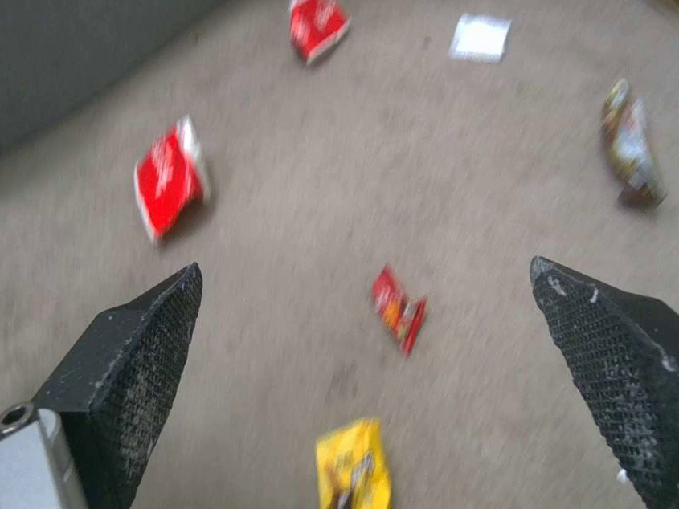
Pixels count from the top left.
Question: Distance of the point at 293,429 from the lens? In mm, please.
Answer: Approximately 342 millimeters.

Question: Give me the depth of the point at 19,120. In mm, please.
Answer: Approximately 603 millimeters.

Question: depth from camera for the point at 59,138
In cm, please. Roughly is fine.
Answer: Approximately 62 centimeters.

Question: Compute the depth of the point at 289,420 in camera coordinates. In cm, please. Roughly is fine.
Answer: Approximately 35 centimeters.

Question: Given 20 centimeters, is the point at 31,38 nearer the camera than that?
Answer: No.

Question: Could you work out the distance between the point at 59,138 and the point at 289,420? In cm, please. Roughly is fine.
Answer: Approximately 55 centimeters.

